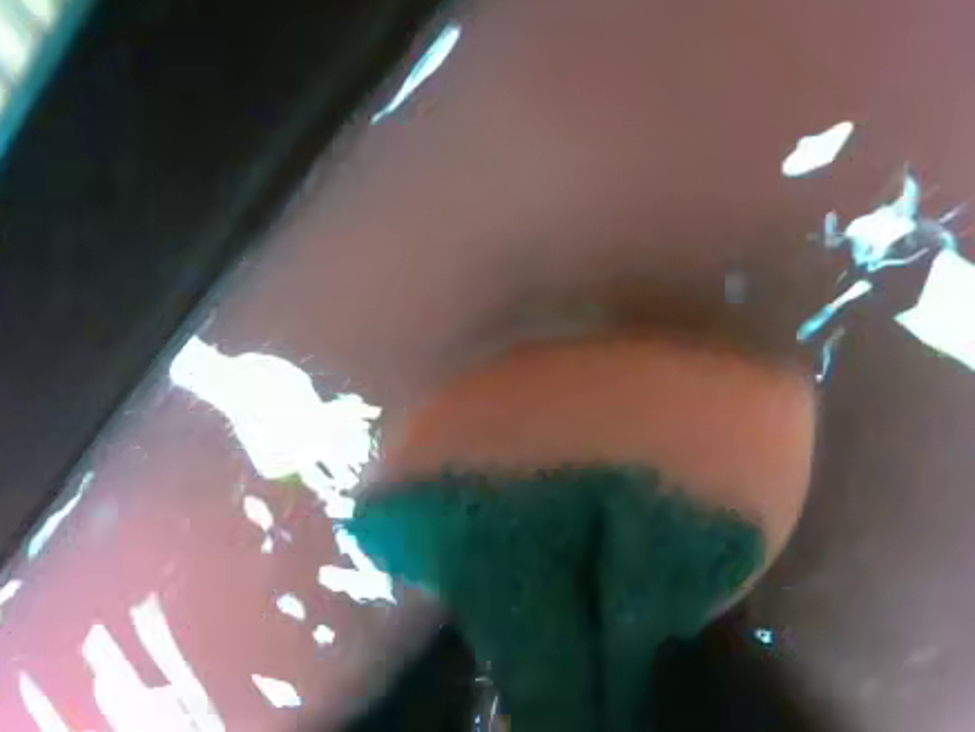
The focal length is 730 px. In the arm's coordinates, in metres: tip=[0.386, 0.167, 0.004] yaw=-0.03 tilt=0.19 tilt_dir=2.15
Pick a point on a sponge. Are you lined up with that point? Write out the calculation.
Sponge: pixel (583, 503)
Spot straight below the gripper: (581, 586)
Offset right in the image ≈ 0.003 m
Offset up in the image ≈ 0.026 m
Image right, in the arm's axes = (cos(yaw), sin(yaw)) = (cos(-0.03), sin(-0.03)) = (1.000, -0.030)
Image up, in the arm's axes = (-sin(yaw), cos(yaw)) = (0.030, 1.000)
Move = offset right × image right + offset up × image up = 0.003 × (1.000, -0.030) + 0.026 × (0.030, 1.000) = (0.004, 0.026) m
Goal = tip + move = (0.386, 0.167) + (0.004, 0.026) = (0.390, 0.193) m
Length of the move = √(0.004² + 0.026²) = 0.026 m
Lined up (within 0.02 m)? 0.026 ≥ 0.02, so no
